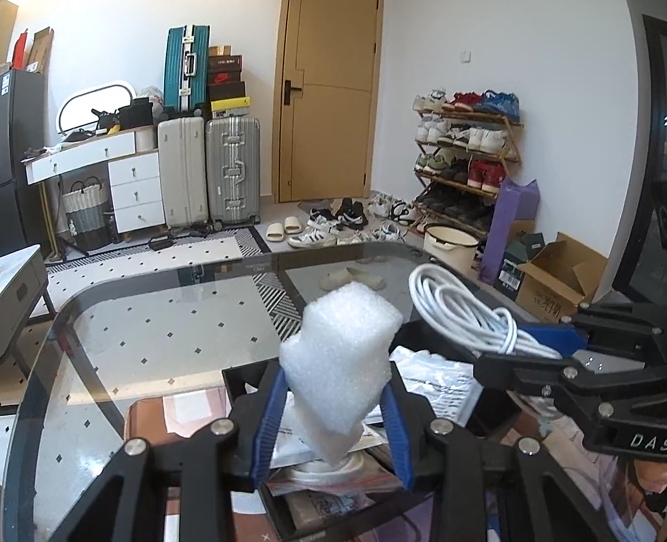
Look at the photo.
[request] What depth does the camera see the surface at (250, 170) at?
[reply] Somewhere near 178.9 centimetres.
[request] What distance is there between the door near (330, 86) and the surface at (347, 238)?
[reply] 148.6 centimetres or so.
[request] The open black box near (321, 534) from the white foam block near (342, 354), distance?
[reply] About 9.5 centimetres, straight-line.
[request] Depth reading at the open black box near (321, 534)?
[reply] Roughly 9.6 centimetres.
